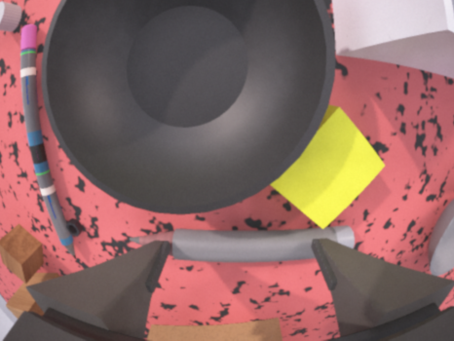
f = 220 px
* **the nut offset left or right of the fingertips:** left: 103 mm
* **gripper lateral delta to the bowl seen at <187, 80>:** left: 21 mm
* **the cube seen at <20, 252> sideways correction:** left: 156 mm
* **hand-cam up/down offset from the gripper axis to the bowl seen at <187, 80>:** up: 70 mm
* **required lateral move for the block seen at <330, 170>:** right
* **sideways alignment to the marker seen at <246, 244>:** right: 3 mm
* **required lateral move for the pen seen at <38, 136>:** left
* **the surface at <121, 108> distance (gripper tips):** 78 mm
